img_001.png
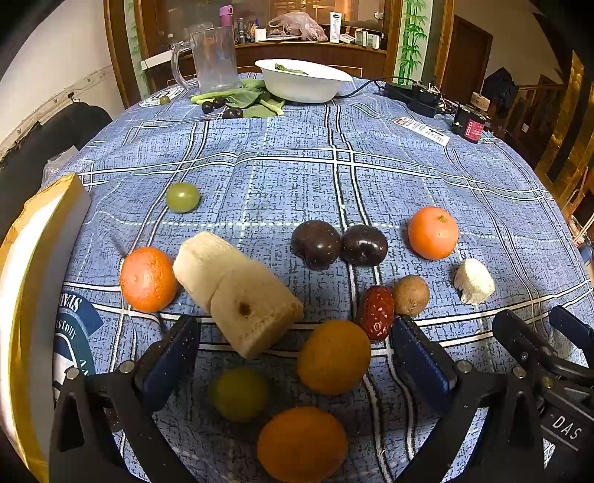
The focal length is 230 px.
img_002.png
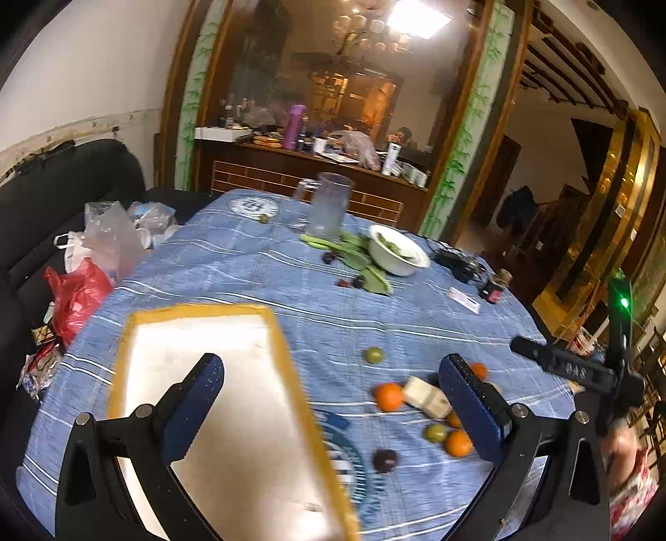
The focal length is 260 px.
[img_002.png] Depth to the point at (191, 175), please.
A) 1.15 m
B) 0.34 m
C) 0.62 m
A
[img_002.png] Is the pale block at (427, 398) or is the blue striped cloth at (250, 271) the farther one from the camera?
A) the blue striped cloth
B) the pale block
A
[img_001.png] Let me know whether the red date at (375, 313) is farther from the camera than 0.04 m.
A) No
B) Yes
B
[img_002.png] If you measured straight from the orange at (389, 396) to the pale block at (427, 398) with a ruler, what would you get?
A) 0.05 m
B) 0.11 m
A
